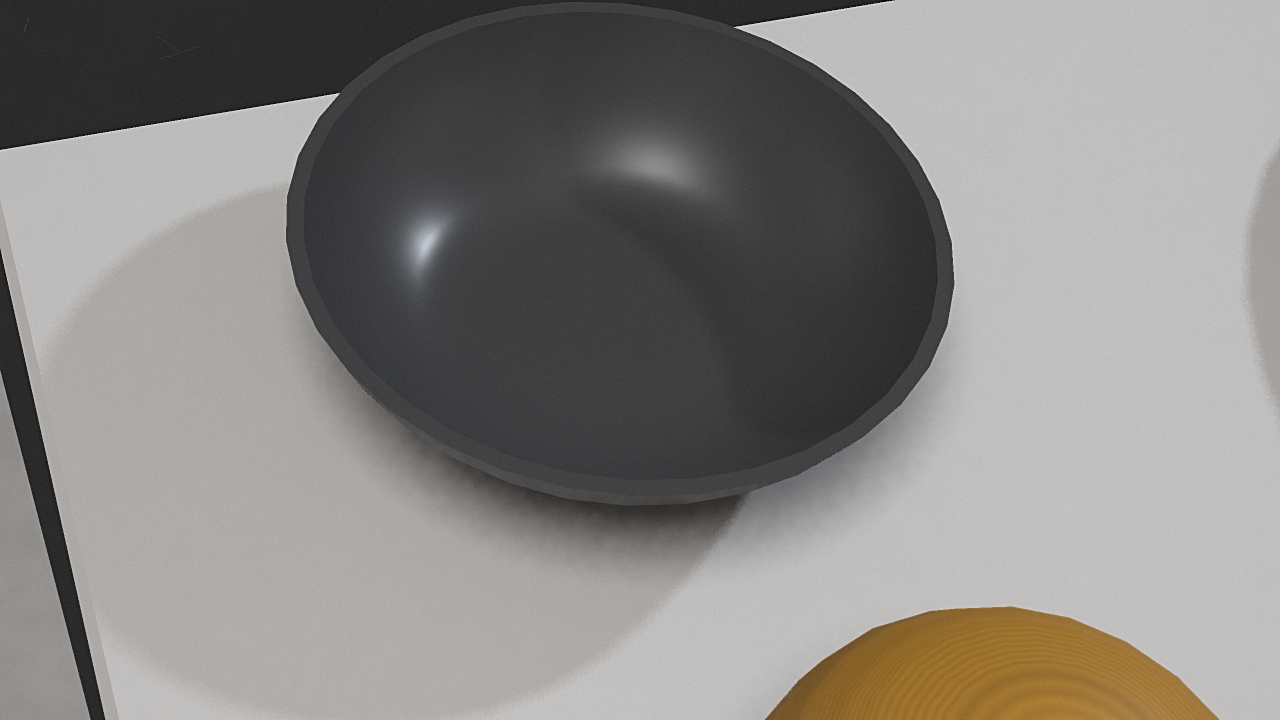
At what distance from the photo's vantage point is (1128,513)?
1.058 ft

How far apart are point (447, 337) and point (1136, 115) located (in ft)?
0.56

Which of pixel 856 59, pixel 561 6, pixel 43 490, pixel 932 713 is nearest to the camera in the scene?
pixel 932 713

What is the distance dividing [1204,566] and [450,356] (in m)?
0.14

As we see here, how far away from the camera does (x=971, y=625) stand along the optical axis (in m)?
0.23

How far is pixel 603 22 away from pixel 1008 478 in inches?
4.68

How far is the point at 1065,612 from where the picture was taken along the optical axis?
30.7 cm

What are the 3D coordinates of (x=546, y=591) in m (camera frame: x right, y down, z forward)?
(-0.016, 0.039, 0.297)

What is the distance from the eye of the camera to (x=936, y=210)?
12.67 inches

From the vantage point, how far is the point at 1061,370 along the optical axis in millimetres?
343

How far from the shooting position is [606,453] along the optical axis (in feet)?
1.02

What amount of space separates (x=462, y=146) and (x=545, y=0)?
0.642 feet

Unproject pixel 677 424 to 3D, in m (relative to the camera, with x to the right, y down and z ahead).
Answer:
(0.007, 0.012, 0.318)

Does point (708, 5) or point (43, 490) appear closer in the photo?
point (708, 5)

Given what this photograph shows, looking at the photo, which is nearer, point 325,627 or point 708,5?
point 325,627

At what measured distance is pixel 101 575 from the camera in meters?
0.29

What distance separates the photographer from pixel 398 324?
1.043 ft
